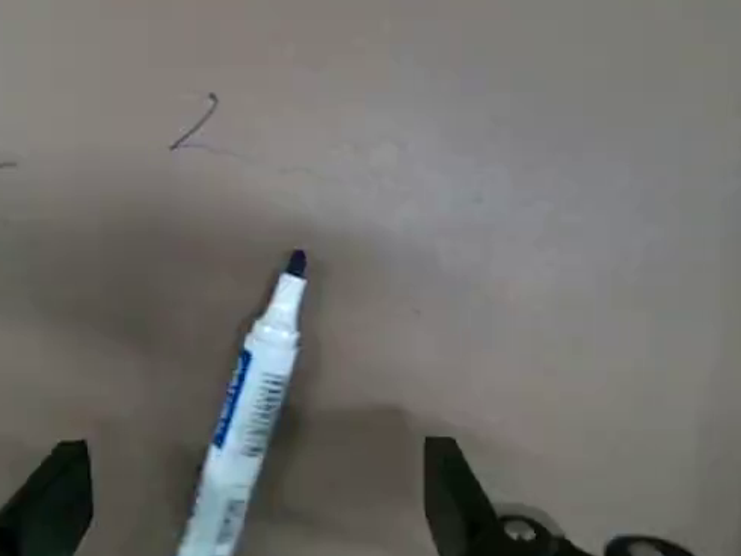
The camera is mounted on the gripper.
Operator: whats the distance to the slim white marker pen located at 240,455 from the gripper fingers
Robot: 1 cm in a straight line.
